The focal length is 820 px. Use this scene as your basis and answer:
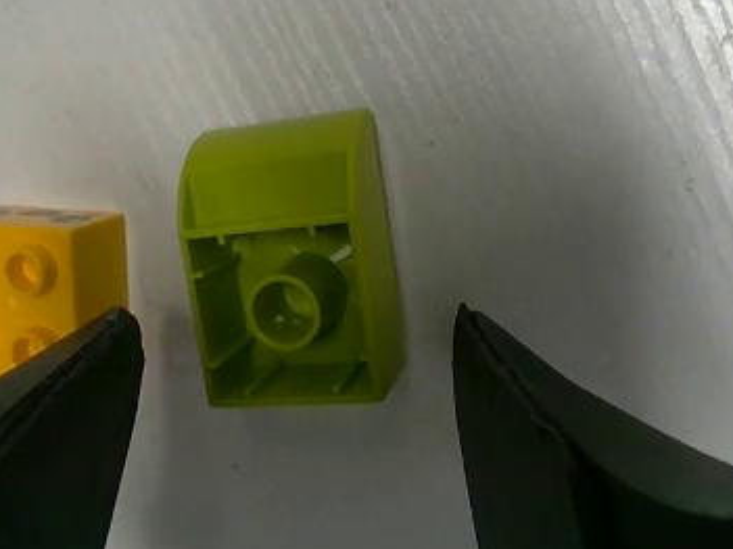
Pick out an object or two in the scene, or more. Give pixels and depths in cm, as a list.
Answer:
- orange-yellow lego (21,287): 15.0 cm
- upturned lime lego (285,293): 13.9 cm

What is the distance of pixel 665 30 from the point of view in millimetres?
132

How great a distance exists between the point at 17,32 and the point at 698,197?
13.3 centimetres

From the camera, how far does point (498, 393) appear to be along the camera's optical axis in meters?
0.12

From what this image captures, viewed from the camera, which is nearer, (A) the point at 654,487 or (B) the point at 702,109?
(A) the point at 654,487

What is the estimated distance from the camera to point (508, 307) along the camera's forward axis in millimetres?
149

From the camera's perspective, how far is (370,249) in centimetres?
13.6

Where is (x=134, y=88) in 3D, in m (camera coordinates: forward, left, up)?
(0.157, 0.045, 0.036)

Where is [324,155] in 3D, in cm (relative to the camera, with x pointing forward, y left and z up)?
(13.3, 0.7, 1.9)

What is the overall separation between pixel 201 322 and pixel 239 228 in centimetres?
1.8

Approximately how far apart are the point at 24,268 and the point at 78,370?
0.05 meters

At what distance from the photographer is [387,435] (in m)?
0.16

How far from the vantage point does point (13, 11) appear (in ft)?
0.52

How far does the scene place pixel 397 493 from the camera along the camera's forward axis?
0.534 ft

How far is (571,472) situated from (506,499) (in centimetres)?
3.1

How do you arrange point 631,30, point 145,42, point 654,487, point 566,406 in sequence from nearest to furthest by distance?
point 654,487
point 566,406
point 631,30
point 145,42

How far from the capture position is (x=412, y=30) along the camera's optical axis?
142mm

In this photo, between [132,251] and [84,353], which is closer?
[84,353]
